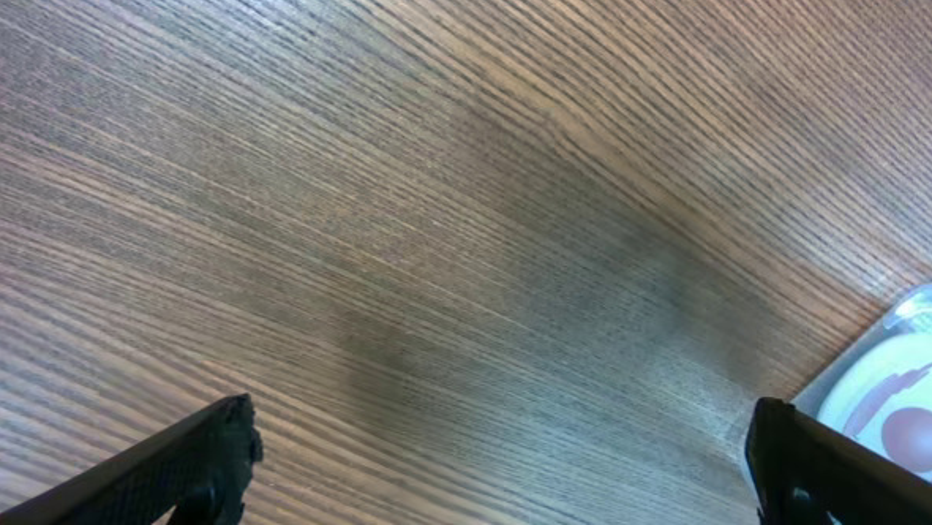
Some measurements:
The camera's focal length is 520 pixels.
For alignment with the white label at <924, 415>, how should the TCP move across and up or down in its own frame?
0.150 metres to the right and 0.062 metres down
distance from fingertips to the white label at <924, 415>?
0.174 metres
